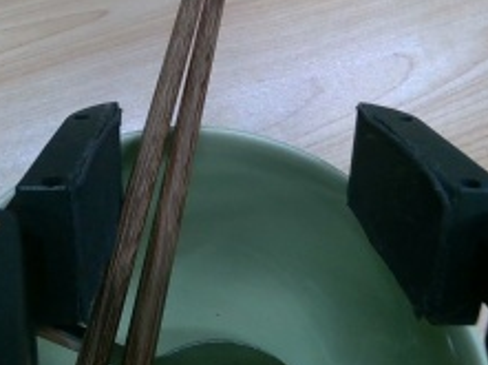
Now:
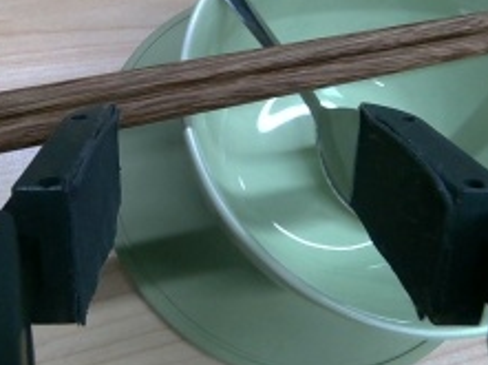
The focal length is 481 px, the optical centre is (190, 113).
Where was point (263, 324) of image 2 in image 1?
out of view
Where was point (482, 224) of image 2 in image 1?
on the gripper
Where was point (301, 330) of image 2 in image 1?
out of view
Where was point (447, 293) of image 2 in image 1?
on the gripper
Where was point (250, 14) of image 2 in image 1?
out of view
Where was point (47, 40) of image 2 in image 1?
out of view
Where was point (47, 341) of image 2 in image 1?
out of view
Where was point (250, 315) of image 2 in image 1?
out of view
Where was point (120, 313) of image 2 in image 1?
out of view
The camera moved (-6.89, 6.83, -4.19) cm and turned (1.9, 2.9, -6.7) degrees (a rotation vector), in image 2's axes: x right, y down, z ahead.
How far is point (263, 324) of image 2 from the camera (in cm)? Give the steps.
Same point in image 1: out of view, so can't triangulate
Depth by eye ≈ 16.2 cm
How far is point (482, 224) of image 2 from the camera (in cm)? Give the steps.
Same point in image 1: it moves with the camera, so can't triangulate
Depth by eye ≈ 6.9 cm
